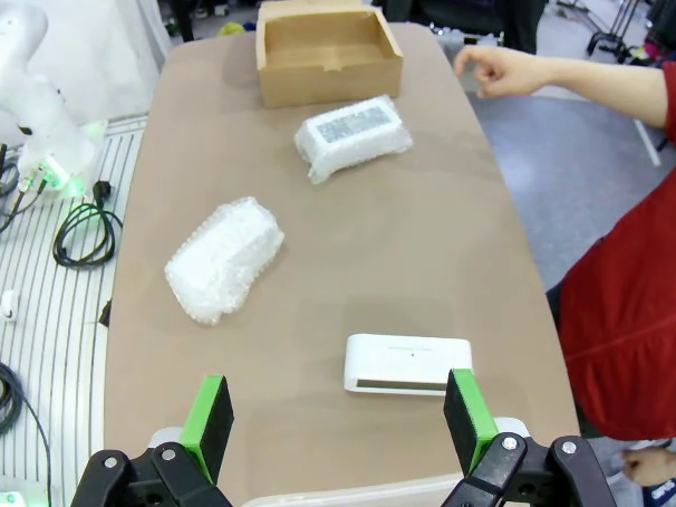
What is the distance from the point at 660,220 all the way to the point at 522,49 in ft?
7.227

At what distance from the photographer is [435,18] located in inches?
78.46

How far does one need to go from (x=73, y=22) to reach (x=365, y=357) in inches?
73.32

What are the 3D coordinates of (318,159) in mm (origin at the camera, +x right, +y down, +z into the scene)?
(-27, -133, 566)

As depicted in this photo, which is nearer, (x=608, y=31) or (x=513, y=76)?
(x=513, y=76)

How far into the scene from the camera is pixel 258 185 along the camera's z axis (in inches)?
23.56

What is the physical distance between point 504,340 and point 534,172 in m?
1.695

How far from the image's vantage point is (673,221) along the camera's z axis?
405mm

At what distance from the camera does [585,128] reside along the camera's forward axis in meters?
2.099

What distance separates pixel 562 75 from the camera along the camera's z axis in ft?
1.542

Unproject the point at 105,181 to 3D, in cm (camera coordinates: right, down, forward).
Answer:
(-47.8, -15.2, 73.8)

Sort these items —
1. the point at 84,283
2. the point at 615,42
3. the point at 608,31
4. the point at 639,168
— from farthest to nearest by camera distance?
1. the point at 608,31
2. the point at 615,42
3. the point at 639,168
4. the point at 84,283

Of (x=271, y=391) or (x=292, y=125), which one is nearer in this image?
(x=271, y=391)

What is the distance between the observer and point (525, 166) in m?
1.903

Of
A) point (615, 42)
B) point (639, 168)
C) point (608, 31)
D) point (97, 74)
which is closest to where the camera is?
point (97, 74)

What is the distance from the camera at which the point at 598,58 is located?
8.311ft

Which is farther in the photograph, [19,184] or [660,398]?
[19,184]

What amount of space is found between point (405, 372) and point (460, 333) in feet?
0.422

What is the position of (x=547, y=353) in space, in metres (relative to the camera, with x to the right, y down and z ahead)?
(0.273, 0.128, 0.473)

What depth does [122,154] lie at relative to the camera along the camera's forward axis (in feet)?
2.666

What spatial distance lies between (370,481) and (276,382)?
159 mm

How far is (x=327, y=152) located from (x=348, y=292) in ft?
0.644

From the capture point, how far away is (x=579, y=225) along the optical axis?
1728 mm
